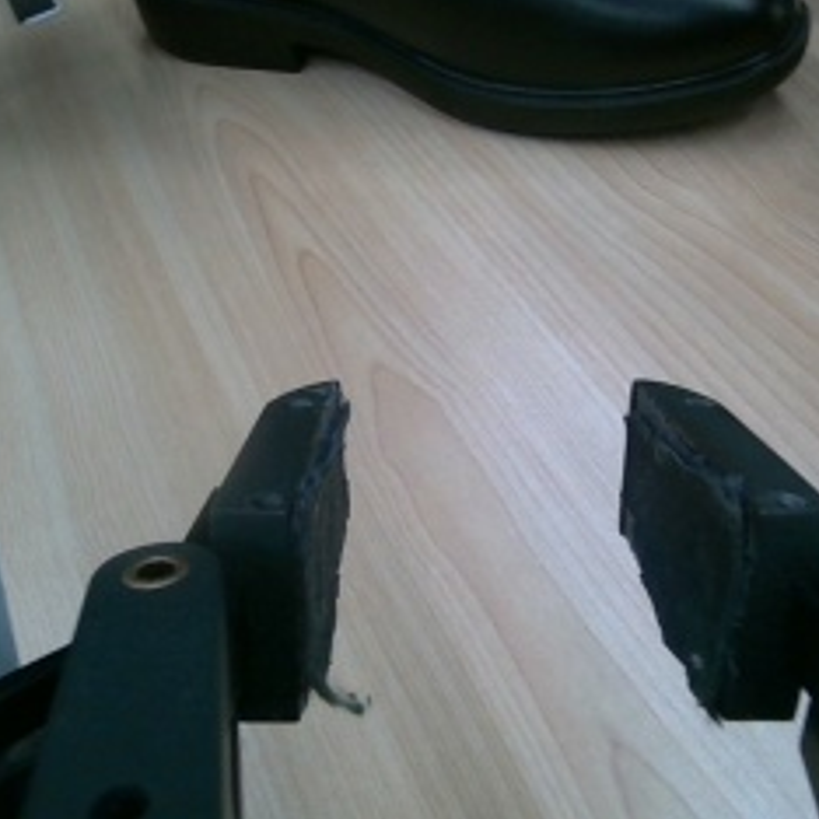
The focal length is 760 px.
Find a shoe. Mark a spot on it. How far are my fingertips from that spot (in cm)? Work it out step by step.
Where the fingertips would meet: pixel (485, 446), depth: about 11.2 cm
Shoe: pixel (565, 61), depth: about 26.9 cm
Ahead = object depth - fingertip depth = 26.9 - 11.2 = 15.7 cm
Right of the fingertips: about 4.1 cm
Down from the fingertips: about -12.7 cm
Distance = sqrt(ahead^2 + right^2 + down^2) = sqrt(15.7^2 + 4.1^2 + (-12.7)^2) = 20.6 cm
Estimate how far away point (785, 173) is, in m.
0.27
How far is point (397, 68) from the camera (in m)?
0.30
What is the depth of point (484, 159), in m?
0.29
